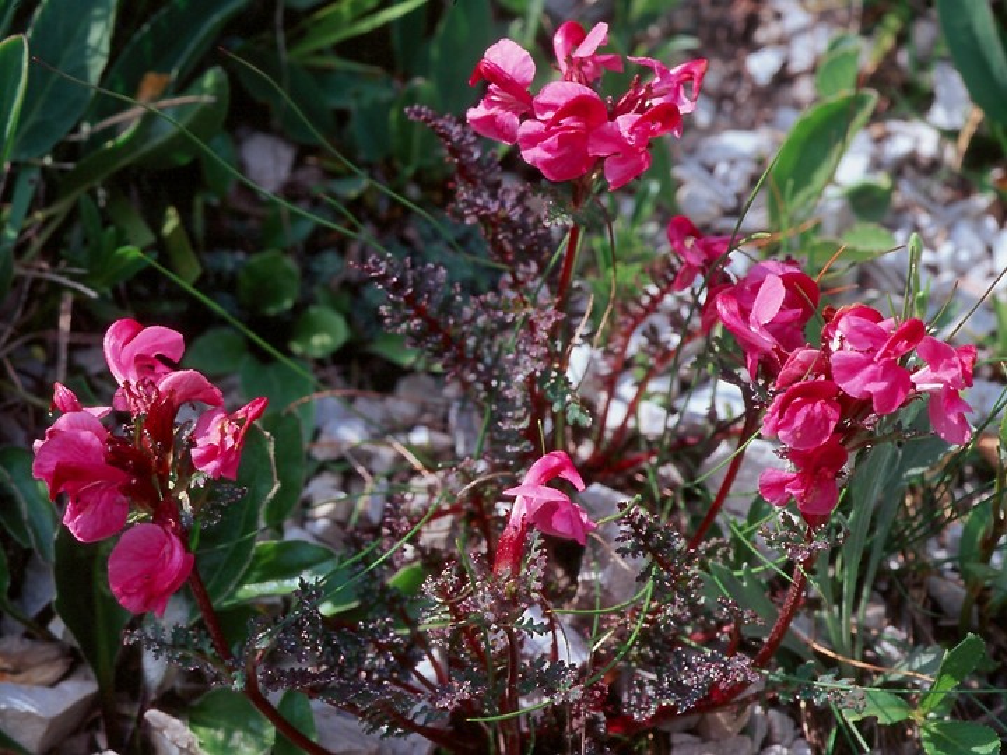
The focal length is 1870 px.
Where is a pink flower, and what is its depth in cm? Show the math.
Pixel: (83, 476)
Opposite edges: (60, 417), (105, 537)
Apparent span = sqrt((105 - 60)^2 + (537 - 417)^2) = 128 px
Real span ≈ 2.1 cm
Depth = focal length * real span / apparent span = 1870 * 2.1 / 128 = 30.7 cm
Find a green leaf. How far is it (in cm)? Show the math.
Pixel: (90, 607)
Opposite edges: (65, 527), (113, 712)
Apparent span = sqrt((113 - 65)^2 + (712 - 527)^2) = 191 px
Real span ≈ 4.0 cm
Depth = focal length * real span / apparent span = 1870 * 4.0 / 191 = 39.2 cm
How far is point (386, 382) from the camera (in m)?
0.483
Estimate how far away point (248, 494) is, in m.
0.390
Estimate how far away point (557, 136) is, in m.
0.338
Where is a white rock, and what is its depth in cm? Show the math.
Pixel: (948, 98)
Opposite edges: (944, 60), (951, 130)
Apparent span = sqrt((951 - 944)^2 + (130 - 60)^2) = 70 px
Real span ≈ 2.1 cm
Depth = focal length * real span / apparent span = 1870 * 2.1 / 70 = 56.1 cm
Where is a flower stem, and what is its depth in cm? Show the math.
Pixel: (249, 671)
Opposite edges: (189, 575), (311, 754)
Apparent span = sqrt((311 - 189)^2 + (754 - 575)^2) = 217 px
Real span ≈ 4.0 cm
Depth = focal length * real span / apparent span = 1870 * 4.0 / 217 = 34.5 cm
